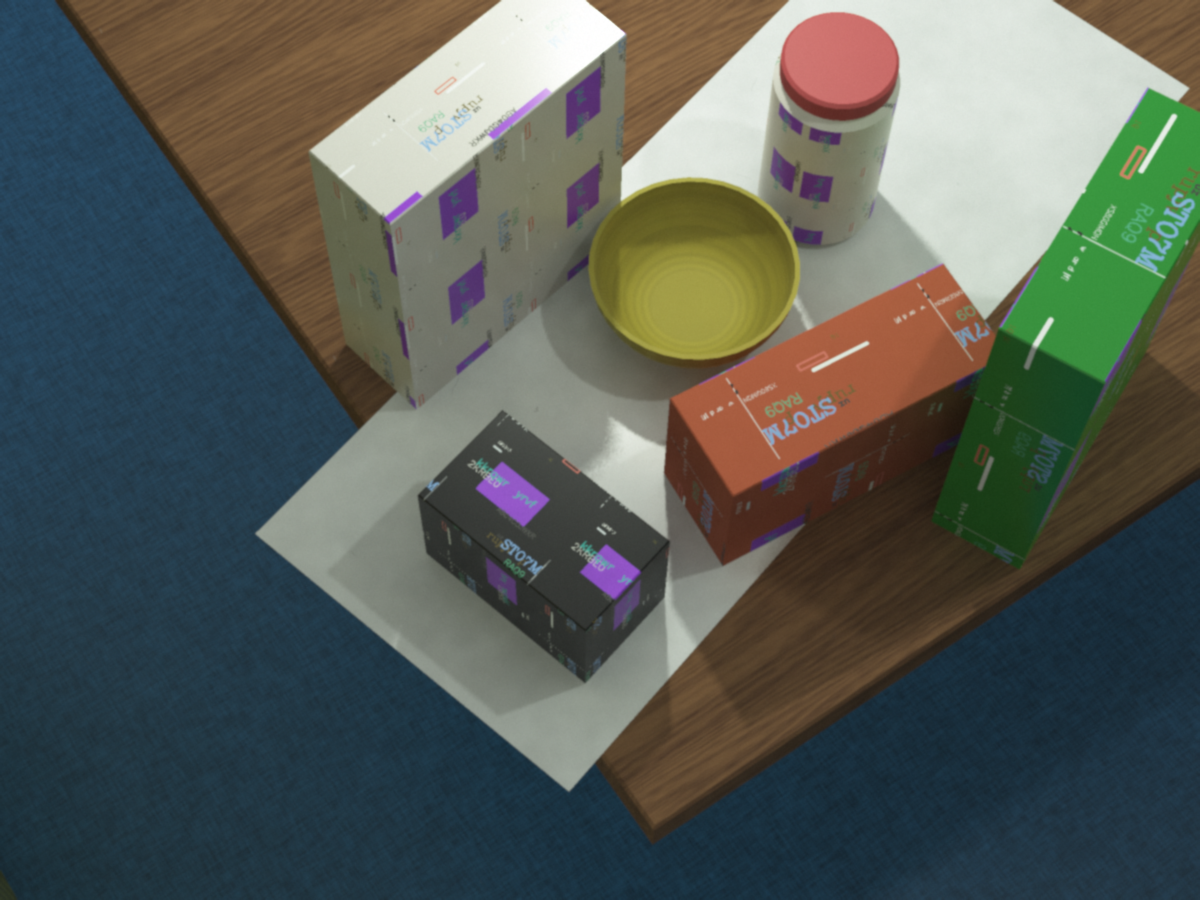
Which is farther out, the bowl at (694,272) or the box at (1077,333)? bowl
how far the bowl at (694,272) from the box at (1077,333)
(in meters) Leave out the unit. 0.32
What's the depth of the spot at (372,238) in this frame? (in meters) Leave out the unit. 1.13
